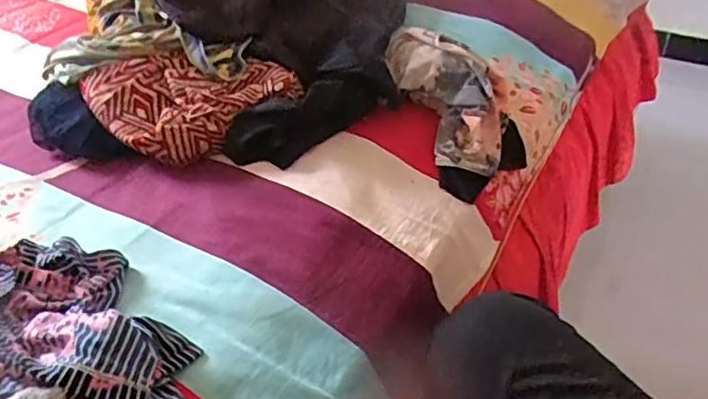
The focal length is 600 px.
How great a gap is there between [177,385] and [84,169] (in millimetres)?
330

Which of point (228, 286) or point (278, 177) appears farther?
point (278, 177)

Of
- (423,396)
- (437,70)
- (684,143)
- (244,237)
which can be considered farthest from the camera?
(684,143)

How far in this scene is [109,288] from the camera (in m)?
0.503

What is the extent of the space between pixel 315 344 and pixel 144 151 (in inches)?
11.83

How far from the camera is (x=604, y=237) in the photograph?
116.6 centimetres

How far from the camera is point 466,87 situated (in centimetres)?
67.3

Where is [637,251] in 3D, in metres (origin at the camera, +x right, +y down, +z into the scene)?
(0.560, 0.102, 1.184)

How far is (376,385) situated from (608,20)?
0.812 metres

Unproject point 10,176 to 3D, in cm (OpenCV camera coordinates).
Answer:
(-37.4, -2.5, 65.2)

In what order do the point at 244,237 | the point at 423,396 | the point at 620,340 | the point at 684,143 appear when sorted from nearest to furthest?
the point at 423,396
the point at 244,237
the point at 620,340
the point at 684,143

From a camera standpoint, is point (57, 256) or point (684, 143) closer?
point (57, 256)

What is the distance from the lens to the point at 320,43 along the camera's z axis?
71.8 cm

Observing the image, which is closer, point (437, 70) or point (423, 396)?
point (423, 396)

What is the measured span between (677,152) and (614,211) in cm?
23.8

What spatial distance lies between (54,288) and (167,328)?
0.107 meters

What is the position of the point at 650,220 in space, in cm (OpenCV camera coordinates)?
(60.4, 4.3, 121.8)

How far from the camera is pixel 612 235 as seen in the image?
1.174 m

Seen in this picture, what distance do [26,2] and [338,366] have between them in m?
0.900

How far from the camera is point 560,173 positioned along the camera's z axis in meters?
0.815

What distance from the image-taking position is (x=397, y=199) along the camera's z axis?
61.8cm

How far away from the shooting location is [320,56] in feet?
2.372

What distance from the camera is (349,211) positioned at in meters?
0.592
